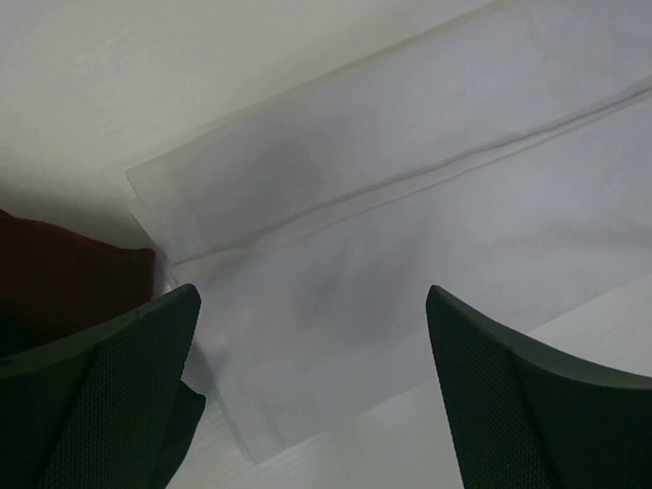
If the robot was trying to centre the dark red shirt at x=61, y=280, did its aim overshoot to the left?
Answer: no
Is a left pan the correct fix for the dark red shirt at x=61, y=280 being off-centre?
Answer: yes
